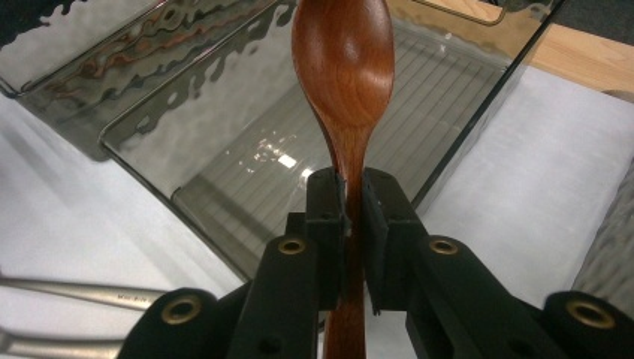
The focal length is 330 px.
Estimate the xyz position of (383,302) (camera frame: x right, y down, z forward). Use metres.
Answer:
(0.016, 0.029, 0.076)

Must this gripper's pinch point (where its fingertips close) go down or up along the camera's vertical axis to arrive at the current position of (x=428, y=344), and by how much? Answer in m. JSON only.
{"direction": "down", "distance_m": 0.026}

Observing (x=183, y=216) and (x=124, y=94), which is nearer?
(x=183, y=216)

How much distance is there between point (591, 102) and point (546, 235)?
0.12 meters

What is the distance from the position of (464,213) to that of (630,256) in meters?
0.09

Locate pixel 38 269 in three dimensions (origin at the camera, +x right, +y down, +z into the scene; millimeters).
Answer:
(-187, 61, 217)

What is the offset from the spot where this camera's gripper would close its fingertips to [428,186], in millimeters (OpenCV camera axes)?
(38, -3, 24)

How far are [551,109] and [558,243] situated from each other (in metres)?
0.11

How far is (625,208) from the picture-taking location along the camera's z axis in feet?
0.64

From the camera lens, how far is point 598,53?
29.1 cm

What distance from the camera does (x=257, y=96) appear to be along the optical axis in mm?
253

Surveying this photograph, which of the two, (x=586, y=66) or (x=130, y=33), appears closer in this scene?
(x=130, y=33)

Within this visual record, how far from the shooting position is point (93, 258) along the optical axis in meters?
0.22

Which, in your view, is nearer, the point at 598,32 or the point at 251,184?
the point at 251,184

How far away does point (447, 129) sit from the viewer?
24.0cm

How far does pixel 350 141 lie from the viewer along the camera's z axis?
9.1cm

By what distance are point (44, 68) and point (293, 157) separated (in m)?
0.28

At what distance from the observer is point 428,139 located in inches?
9.37

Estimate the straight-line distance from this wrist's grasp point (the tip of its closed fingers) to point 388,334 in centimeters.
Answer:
10.7

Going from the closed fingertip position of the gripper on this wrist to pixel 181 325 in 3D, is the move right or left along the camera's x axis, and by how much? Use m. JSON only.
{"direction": "left", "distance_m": 0.031}

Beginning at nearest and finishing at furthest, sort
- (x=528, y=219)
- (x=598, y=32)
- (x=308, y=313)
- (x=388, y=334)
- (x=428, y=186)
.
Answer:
1. (x=308, y=313)
2. (x=428, y=186)
3. (x=388, y=334)
4. (x=528, y=219)
5. (x=598, y=32)

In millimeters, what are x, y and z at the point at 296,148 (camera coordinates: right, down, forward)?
(-15, -23, 245)

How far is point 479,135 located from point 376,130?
0.234ft

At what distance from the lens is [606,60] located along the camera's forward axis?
0.937 feet

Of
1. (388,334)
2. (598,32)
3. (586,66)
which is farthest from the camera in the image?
(598,32)

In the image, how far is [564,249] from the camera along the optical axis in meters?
0.19

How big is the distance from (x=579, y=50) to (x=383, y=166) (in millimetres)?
231
